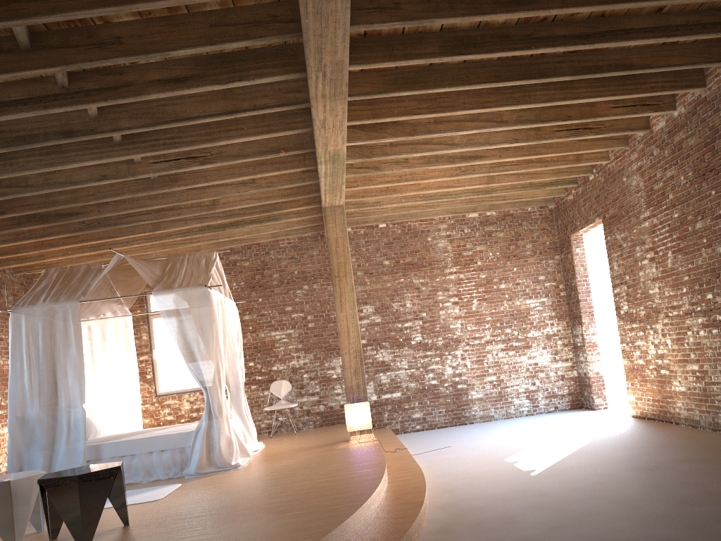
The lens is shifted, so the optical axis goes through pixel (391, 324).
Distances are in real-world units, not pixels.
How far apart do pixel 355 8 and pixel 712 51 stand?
3.66 metres

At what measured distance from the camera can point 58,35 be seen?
427cm

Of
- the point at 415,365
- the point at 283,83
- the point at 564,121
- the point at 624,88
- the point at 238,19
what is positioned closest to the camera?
the point at 238,19

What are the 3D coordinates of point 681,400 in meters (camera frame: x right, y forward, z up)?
(3.63, 7.77, -0.95)

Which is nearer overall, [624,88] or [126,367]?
[624,88]

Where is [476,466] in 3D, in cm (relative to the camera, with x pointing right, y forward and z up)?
(95, 689, -158)

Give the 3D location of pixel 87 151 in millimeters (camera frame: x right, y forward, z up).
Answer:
(-2926, 5968, 1663)

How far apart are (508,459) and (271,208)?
4857 mm

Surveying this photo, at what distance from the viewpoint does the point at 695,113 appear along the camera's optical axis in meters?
6.78

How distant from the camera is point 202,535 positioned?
411 cm

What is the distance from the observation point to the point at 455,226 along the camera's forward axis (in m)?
11.1

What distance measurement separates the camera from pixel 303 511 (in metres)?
4.42

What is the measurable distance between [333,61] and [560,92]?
3.00 metres

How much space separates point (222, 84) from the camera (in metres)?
4.94

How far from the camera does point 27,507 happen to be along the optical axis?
15.0 feet

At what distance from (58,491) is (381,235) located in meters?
7.52

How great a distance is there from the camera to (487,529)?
446cm

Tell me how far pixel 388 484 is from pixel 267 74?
3.72m

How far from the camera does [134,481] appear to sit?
6.84 metres

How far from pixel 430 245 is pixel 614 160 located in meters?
3.46

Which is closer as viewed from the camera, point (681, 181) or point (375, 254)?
point (681, 181)

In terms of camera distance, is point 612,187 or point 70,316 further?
point 612,187

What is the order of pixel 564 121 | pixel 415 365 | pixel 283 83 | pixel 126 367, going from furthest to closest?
pixel 415 365
pixel 126 367
pixel 564 121
pixel 283 83
